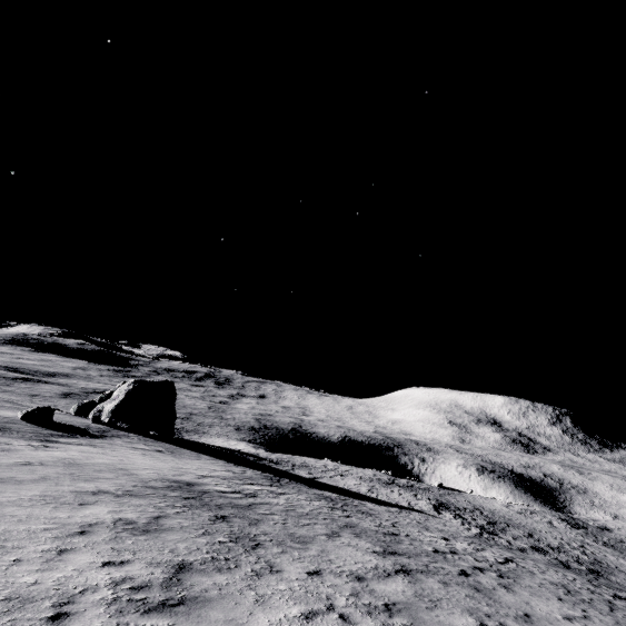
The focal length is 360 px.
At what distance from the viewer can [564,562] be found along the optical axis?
25.8 m

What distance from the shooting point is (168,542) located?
26.4 feet

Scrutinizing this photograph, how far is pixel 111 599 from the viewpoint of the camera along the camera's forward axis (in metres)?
4.78

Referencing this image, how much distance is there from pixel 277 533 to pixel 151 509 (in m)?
3.90

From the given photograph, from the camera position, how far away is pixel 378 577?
8455 millimetres

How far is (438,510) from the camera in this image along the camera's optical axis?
34413 millimetres

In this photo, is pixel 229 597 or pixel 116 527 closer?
pixel 229 597

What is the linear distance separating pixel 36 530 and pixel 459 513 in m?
38.7

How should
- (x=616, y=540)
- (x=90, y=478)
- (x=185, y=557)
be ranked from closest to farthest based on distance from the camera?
(x=185, y=557)
(x=90, y=478)
(x=616, y=540)

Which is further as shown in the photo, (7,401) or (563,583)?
(7,401)

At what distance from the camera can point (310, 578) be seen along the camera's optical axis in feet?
24.3

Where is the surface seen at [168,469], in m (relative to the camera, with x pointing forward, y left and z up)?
(19.34, 7.99, -8.82)

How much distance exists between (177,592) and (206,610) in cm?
75

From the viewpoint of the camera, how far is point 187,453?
30659 millimetres

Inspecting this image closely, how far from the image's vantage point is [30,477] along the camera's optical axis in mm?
11712

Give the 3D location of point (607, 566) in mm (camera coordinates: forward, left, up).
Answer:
(27445, -23439, -20374)

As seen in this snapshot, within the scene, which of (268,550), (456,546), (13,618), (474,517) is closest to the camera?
(13,618)

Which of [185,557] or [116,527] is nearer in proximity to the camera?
[185,557]

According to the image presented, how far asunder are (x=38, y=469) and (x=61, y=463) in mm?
2131

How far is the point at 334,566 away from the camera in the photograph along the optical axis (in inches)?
343

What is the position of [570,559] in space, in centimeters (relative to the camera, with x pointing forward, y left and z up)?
(2705, -2020, -1954)

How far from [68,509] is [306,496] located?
49.9 feet

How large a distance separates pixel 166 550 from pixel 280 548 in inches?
125
